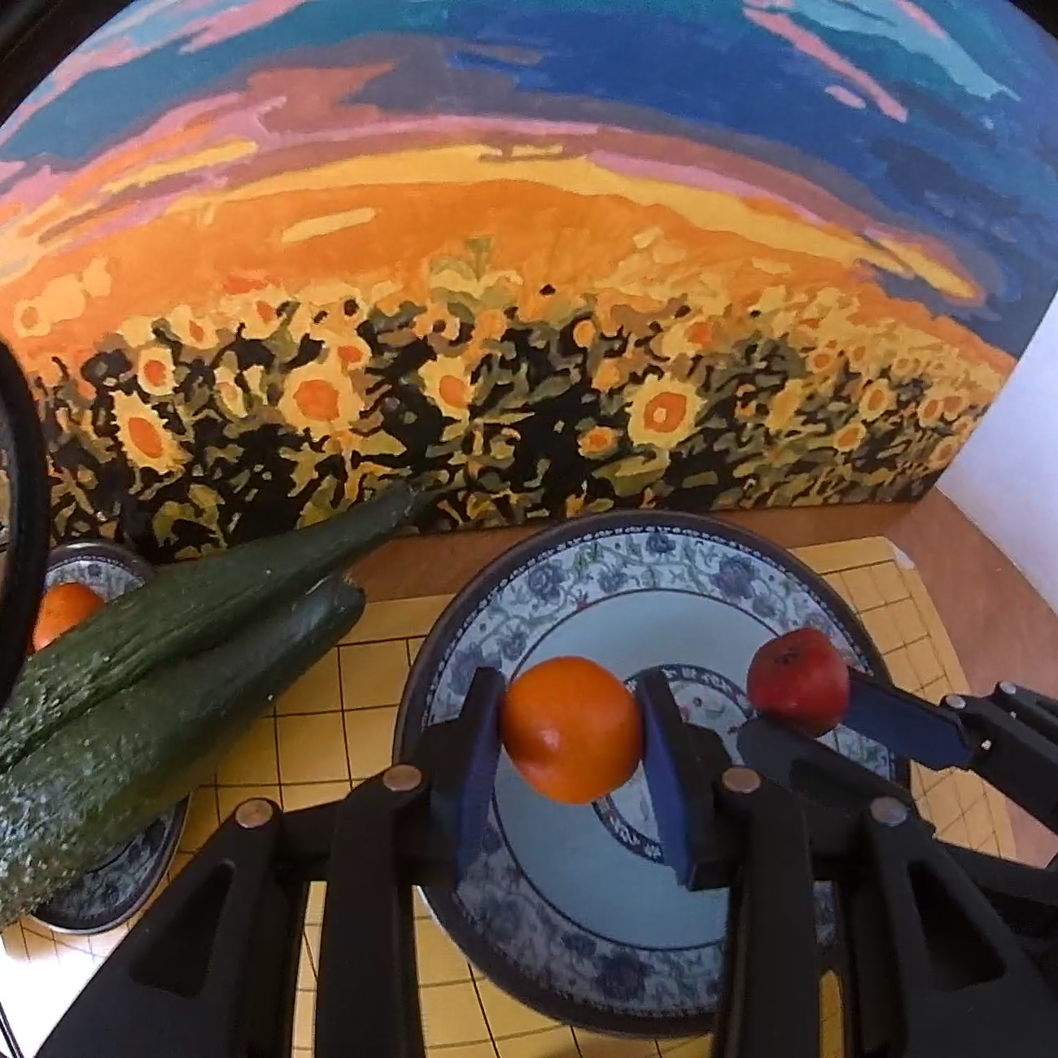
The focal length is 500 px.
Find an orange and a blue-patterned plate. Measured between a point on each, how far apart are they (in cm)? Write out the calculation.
Orange: pixel (570, 721), depth ≈ 9.9 cm
Blue-patterned plate: pixel (570, 909), depth ≈ 11.5 cm
Gap in the image plane ≈ 6.6 cm
Depth gap = 11.5 - 9.9 = 1.6 cm
Total distance = sqrt(gap in the image plane^2 + depth gap^2) = sqrt(6.6^2 + 1.6^2) = 6.8 cm
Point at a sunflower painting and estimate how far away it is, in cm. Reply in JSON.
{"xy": [285, 259], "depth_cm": 9.1}
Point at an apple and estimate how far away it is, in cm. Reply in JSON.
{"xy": [796, 670], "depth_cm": 12.0}
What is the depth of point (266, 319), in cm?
10.1
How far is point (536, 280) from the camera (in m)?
0.115
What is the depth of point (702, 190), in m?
0.100
